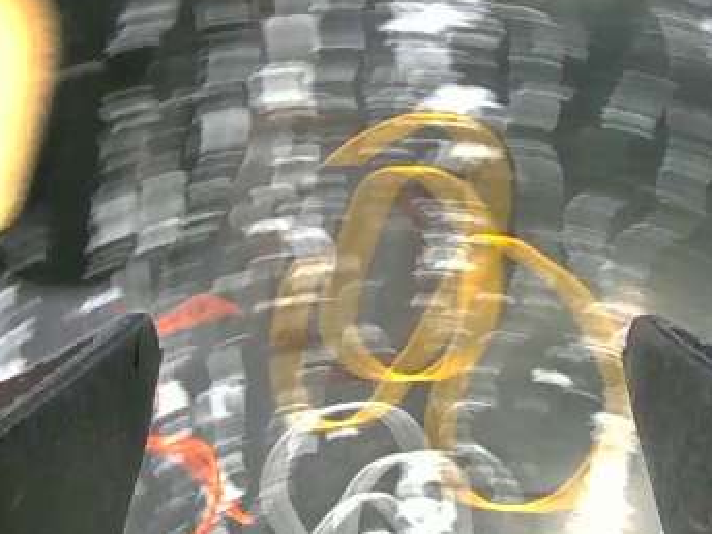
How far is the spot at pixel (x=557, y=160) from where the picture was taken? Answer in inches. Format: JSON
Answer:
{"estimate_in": 15.1}
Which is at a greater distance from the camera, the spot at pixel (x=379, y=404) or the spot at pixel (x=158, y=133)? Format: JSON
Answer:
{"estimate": "spot at pixel (x=158, y=133)"}
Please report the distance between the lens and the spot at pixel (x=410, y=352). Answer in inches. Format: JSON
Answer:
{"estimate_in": 17.3}
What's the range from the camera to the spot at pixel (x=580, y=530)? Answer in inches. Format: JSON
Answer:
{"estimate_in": 14.7}
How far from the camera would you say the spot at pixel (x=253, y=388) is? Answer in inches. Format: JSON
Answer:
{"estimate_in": 20.4}
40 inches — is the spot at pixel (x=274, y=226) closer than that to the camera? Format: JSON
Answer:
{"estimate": true}
